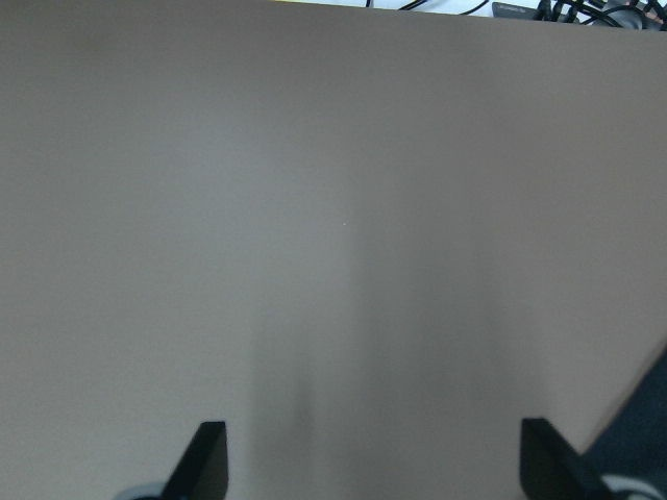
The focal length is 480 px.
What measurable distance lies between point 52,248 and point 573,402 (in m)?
0.33

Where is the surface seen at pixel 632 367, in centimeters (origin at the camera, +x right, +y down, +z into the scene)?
(18.0, 7.2, 29.5)

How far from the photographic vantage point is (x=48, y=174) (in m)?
0.31

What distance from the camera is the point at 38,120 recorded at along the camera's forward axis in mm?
329

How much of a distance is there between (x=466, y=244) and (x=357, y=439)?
142 millimetres

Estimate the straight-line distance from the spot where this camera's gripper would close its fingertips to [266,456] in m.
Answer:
0.12

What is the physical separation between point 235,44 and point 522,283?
277 mm

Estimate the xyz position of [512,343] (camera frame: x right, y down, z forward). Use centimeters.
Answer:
(10.6, 5.7, 29.4)

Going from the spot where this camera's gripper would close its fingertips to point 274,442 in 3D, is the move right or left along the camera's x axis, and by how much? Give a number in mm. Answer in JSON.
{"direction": "left", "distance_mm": 46}

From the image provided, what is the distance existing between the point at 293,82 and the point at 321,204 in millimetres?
107

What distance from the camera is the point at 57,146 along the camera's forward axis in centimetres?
32.2

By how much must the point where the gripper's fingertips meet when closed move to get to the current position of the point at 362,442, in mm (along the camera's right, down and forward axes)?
(1, 47, 102)

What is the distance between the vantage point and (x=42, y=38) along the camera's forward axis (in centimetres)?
35.9

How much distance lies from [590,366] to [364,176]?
0.612ft

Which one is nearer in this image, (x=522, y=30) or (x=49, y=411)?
(x=49, y=411)

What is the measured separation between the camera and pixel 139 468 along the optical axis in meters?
0.25

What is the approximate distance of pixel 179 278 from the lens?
0.956ft

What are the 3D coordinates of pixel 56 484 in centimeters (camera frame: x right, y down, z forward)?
(-14.2, 11.9, 24.1)

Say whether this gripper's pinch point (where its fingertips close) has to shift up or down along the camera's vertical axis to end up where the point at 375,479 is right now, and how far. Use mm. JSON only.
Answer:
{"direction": "down", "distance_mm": 64}

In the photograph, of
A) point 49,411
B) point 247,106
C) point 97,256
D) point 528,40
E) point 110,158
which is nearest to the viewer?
point 49,411

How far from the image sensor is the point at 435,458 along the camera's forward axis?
0.26 meters

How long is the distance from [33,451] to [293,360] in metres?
0.14

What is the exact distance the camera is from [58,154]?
1.047 ft

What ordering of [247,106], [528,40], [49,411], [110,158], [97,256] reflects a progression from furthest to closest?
[528,40], [247,106], [110,158], [97,256], [49,411]

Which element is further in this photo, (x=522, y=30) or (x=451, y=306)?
(x=522, y=30)

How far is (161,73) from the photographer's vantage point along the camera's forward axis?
1.167ft
